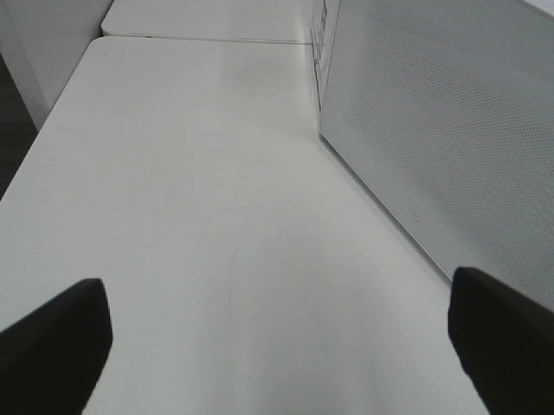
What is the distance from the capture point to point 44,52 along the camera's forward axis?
52.5 cm

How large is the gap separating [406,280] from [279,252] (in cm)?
12.3

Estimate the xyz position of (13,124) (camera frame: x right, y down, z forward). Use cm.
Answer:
(-89.4, -22.1, 147.3)

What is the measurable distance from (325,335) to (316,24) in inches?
17.85

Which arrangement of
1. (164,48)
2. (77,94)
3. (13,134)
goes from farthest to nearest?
(13,134), (164,48), (77,94)

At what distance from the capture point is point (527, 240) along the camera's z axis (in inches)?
12.21

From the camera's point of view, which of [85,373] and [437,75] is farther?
[437,75]

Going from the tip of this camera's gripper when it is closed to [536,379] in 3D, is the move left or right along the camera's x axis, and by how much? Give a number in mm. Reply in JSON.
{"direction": "right", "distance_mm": 52}

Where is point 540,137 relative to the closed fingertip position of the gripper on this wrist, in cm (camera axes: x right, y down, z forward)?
(17.1, -6.5, 15.7)

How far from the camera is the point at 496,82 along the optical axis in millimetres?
295

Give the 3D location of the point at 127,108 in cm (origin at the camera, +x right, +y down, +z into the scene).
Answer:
(-19.2, -10.4, 55.8)

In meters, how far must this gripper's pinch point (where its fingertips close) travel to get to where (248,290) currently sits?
0.277

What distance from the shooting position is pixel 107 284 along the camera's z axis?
387 mm

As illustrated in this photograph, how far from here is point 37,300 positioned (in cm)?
37.4

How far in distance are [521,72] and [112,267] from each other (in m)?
0.364

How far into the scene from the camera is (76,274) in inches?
15.45

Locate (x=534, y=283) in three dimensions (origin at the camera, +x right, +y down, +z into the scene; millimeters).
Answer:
(189, 69, 315)

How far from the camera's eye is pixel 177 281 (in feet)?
1.288

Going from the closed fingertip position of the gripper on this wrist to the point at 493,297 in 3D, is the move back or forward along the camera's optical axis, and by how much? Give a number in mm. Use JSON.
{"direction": "back", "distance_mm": 22}

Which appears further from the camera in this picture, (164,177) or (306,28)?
(306,28)

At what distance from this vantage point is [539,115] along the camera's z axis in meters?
0.274

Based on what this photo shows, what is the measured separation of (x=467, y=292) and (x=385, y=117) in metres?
0.321

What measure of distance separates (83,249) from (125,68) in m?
0.312

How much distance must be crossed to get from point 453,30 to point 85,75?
491mm

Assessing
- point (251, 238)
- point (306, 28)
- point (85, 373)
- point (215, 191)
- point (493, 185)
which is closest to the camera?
point (85, 373)

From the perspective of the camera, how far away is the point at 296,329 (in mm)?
368

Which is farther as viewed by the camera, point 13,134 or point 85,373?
point 13,134
